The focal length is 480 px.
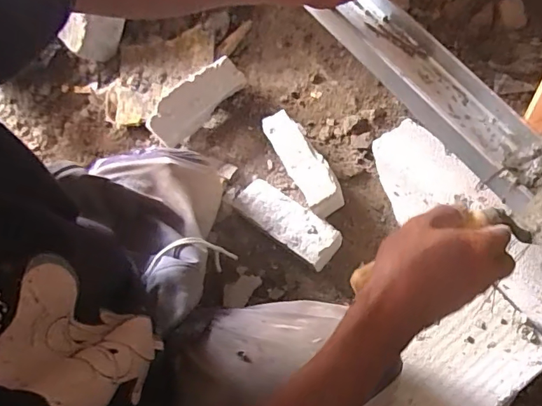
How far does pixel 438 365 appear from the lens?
564 mm

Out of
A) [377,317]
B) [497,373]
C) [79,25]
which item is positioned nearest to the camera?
[377,317]

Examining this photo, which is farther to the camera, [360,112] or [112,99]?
[112,99]

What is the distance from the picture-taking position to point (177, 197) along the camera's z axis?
67.7 centimetres

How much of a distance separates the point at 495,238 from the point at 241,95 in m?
0.717

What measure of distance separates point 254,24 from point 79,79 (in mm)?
365

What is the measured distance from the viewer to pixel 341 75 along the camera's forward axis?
0.934 metres

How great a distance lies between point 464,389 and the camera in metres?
0.540

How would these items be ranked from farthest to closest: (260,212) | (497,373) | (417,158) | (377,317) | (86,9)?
(260,212), (417,158), (497,373), (86,9), (377,317)

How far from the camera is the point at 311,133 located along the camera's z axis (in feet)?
2.989

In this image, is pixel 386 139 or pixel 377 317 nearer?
pixel 377 317

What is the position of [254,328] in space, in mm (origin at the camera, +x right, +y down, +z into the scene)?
(-15, 134, 507)

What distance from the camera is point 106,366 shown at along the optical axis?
32.5 cm

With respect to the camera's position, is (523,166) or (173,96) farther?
(173,96)

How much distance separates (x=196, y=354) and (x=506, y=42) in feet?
2.823

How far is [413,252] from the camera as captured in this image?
317mm

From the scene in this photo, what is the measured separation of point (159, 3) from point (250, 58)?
0.554 m

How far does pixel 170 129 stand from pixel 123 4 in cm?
42.9

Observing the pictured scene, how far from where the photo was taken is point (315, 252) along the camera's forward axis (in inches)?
30.32

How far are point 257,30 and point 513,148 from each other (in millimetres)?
654

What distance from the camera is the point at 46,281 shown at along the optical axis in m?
0.334

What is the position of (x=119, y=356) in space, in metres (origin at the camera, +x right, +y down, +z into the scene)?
(-0.100, 0.106, 0.343)

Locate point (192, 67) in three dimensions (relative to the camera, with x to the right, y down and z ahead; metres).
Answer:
(-0.139, -0.255, 0.995)
